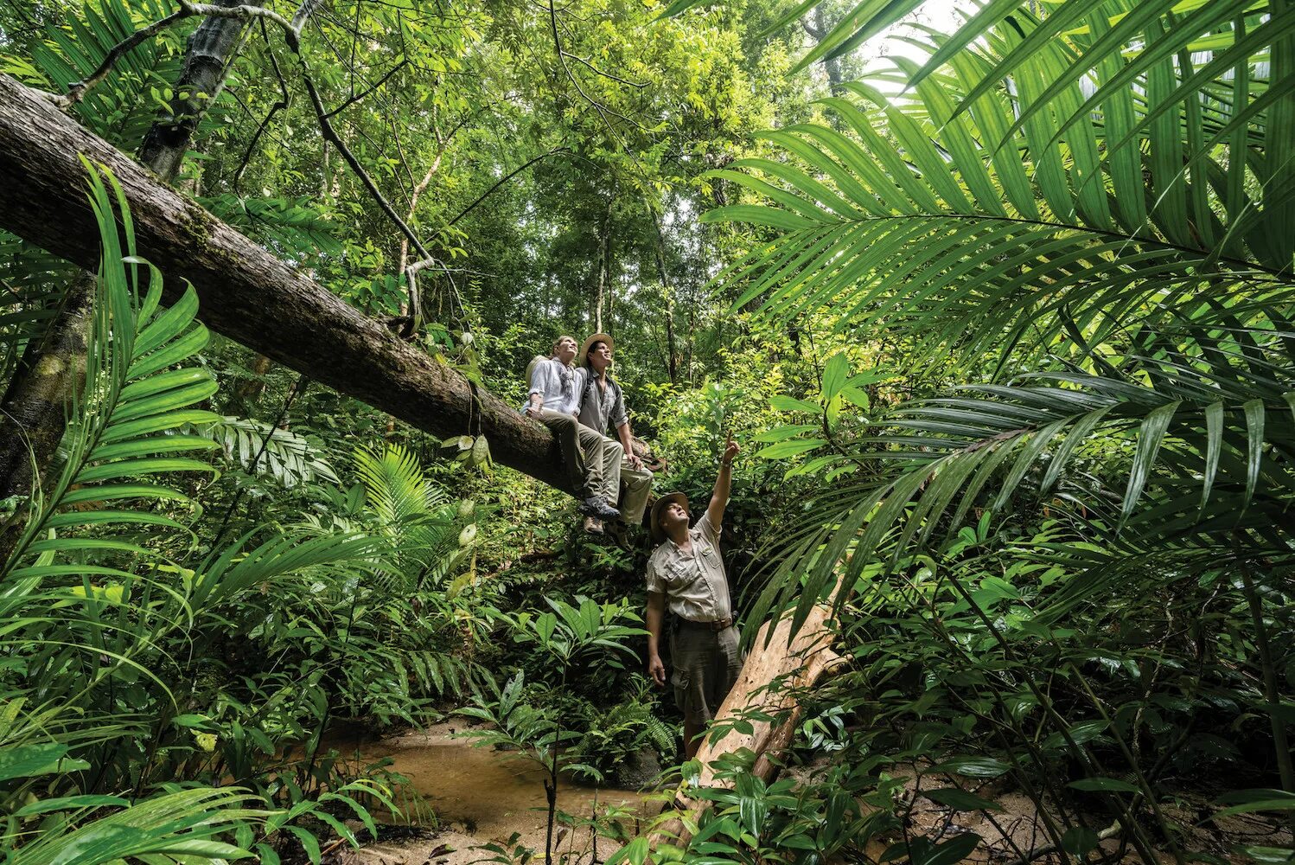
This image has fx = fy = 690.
Input: The palm frond @ (268, 451): less than 4.9 m from camera? Yes or no?
Output: Yes
Input: Tell me the distance from the camera to the spot at (152, 243).
Output: 2.6 m
Input: The tan trousers @ (585, 456): more than 8 m from the lens or not? Yes or no?
Output: No
Input: Identify the one closer to the camera: the spot at (1002, 215) or the spot at (686, 551).
Output: The spot at (1002, 215)
Input: Say whether the man's khaki shirt @ (692, 575) is located less than 3 m from the camera that shot this. Yes or no?
Output: No
Input: Depth of the spot at (712, 614) from the viewer?
Output: 4.5 m
